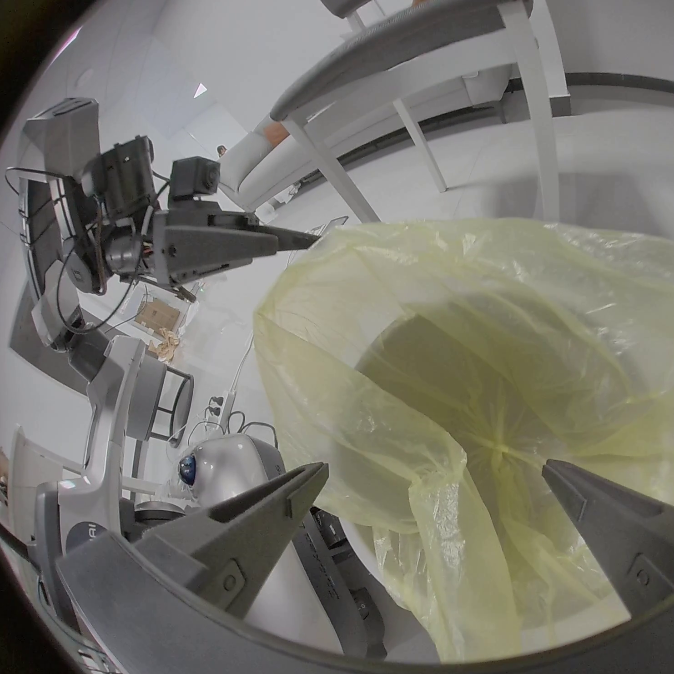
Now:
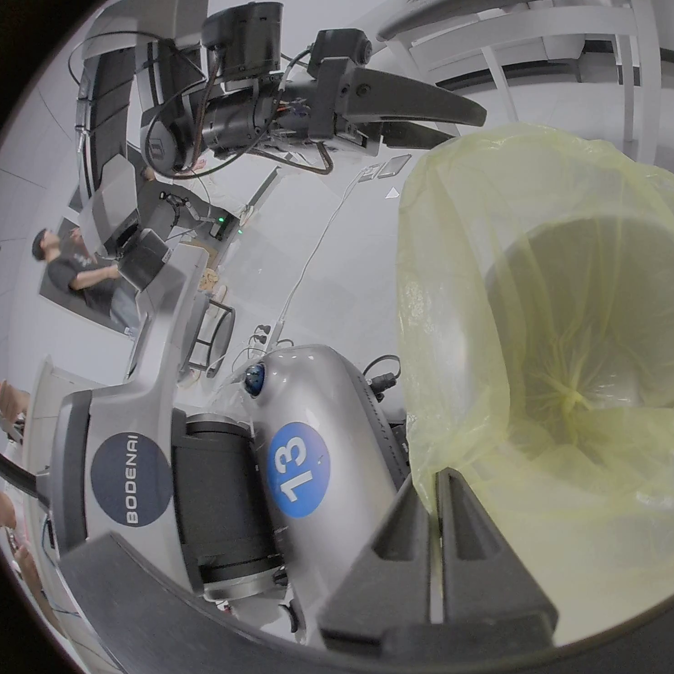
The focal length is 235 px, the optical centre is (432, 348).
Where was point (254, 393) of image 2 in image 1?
[189, 483]
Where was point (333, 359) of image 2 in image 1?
[253, 449]
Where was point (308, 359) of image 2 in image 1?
[236, 448]
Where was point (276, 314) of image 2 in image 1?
[228, 384]
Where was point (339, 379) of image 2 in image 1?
[257, 470]
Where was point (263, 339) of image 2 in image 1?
[217, 410]
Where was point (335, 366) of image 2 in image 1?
[254, 457]
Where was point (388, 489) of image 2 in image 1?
[303, 574]
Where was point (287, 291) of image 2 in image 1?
[238, 359]
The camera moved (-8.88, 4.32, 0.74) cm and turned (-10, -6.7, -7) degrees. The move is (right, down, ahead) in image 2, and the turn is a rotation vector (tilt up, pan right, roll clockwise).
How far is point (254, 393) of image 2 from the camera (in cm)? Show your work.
Match in image 1: (189, 483)
Lens distortion: too large to triangulate
Depth by eye ≈ 25.7 cm
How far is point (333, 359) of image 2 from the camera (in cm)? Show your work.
Match in image 1: (253, 449)
Lens distortion: too large to triangulate
Depth by eye ≈ 28.0 cm
